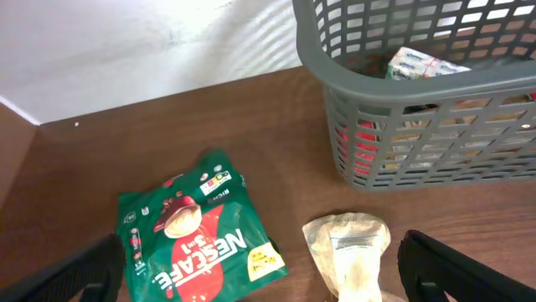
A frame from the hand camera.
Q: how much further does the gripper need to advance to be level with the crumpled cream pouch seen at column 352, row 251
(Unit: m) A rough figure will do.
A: 0.18 m.
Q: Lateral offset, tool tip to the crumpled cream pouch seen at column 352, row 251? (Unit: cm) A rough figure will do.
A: Right: 11 cm.
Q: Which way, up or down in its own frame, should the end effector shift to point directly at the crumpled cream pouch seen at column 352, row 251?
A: Down.
